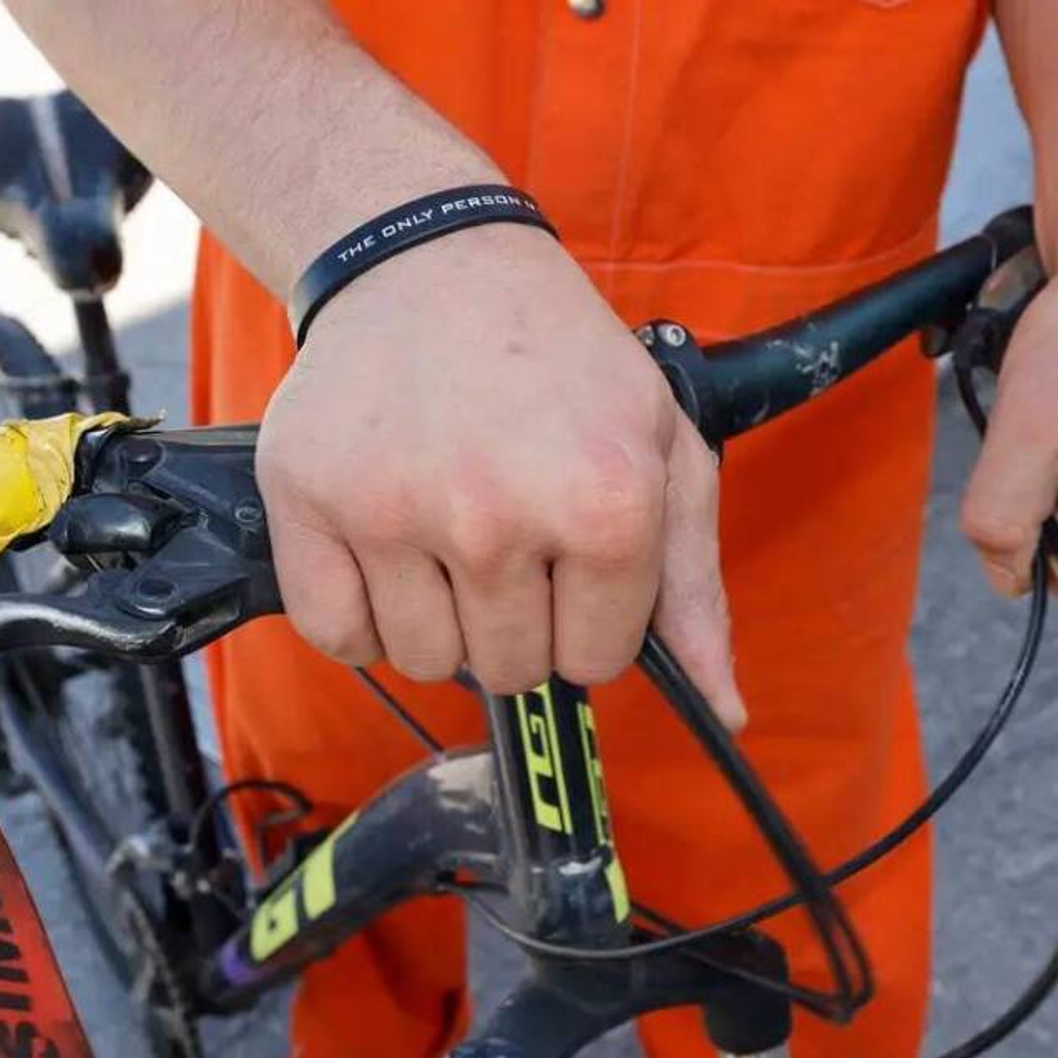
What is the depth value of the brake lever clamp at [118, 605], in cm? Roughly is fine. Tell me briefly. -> It's 74 cm away.
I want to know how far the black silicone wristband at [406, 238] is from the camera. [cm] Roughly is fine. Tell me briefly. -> 76 cm from the camera.
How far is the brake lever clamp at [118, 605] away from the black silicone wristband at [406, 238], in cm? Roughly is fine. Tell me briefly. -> About 14 cm, straight-line.
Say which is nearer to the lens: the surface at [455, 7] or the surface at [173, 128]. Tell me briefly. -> The surface at [173, 128].
